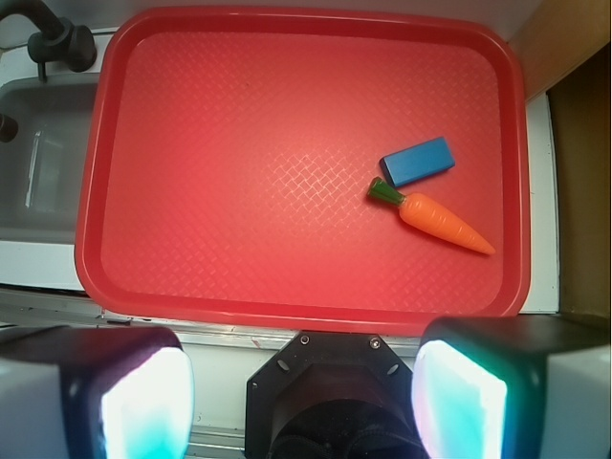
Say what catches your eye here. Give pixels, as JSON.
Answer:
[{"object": "carrot", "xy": [442, 220]}]

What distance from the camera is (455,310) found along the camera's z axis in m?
0.29
